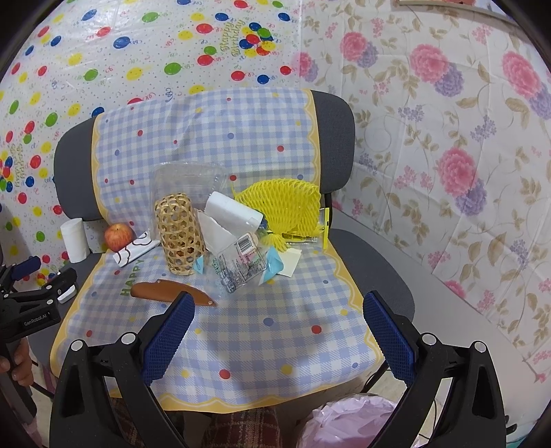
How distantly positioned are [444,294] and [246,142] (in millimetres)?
643

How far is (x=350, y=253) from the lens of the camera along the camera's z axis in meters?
0.443

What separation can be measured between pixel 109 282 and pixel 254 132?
463mm

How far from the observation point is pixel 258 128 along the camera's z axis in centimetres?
43.9

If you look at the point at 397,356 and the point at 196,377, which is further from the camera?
the point at 196,377

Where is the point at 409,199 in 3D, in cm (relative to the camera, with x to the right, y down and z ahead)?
(34.9, -9.5, 47.8)

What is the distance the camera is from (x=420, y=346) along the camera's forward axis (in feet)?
0.196

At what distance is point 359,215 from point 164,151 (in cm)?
59.0

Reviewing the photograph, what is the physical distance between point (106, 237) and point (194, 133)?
1.100ft

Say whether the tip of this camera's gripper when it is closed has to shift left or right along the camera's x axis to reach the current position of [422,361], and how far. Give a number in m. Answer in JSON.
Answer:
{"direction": "right", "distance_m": 0.051}

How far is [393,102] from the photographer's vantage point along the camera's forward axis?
0.416 m

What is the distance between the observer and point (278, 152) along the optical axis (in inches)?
18.29

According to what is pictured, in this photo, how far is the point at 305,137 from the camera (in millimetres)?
462

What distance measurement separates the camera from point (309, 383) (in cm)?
24.0

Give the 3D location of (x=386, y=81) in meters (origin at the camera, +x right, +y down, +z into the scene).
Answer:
(0.292, -0.411, 0.400)

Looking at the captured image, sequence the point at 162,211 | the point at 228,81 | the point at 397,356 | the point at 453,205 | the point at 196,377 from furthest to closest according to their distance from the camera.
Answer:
the point at 228,81 → the point at 453,205 → the point at 162,211 → the point at 196,377 → the point at 397,356

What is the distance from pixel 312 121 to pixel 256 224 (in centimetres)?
29.1

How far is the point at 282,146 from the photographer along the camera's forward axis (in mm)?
462

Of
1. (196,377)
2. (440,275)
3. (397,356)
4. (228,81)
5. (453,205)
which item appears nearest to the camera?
(397,356)

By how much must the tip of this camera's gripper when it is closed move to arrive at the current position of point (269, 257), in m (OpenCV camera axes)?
(-0.012, -0.005, 0.171)

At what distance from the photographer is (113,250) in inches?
16.65

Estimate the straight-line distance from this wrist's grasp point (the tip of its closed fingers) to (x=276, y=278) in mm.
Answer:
258

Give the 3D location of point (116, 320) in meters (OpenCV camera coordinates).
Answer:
(-0.274, 0.145, 0.263)

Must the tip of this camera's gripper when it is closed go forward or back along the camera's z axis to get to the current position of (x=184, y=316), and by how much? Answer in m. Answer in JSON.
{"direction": "back", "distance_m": 0.035}

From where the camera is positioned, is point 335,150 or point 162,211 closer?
point 162,211

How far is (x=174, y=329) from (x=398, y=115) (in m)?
0.608
